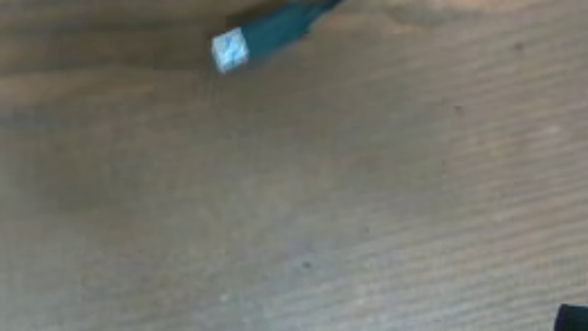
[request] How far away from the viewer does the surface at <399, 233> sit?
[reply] Depth: 28.6 centimetres.
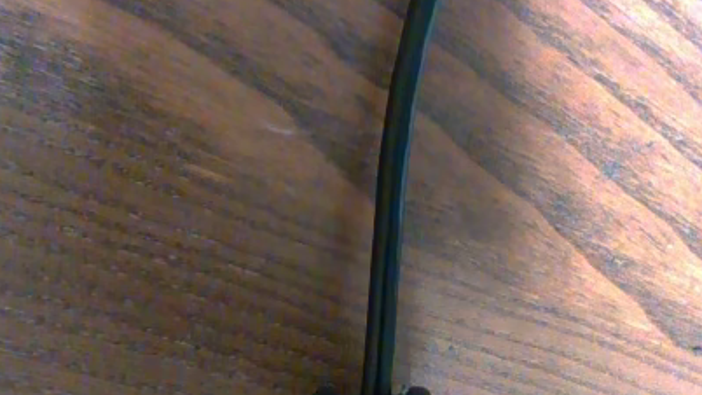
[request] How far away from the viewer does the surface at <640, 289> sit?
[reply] Depth: 12.3 centimetres.
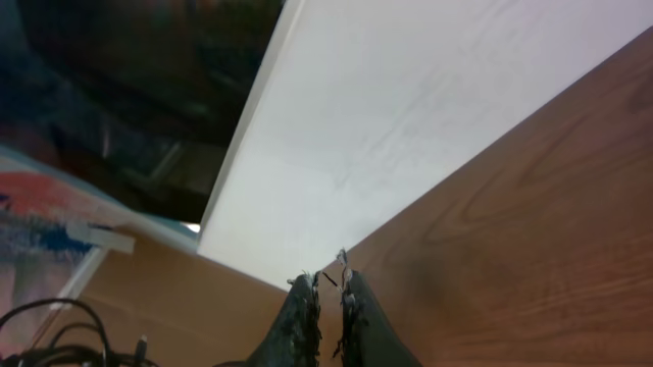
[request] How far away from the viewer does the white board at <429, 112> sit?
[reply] Depth: 50.7 centimetres.
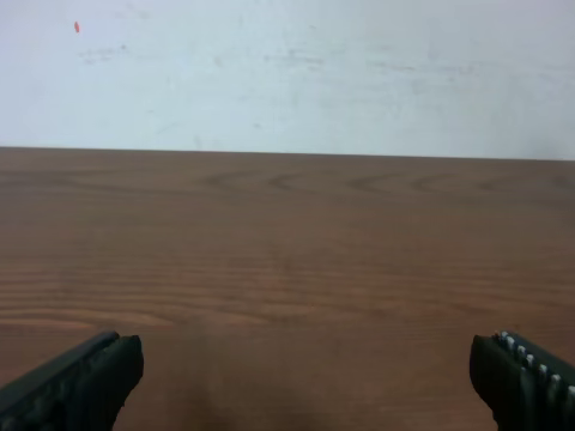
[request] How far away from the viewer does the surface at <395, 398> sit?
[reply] Depth: 26.6 centimetres.
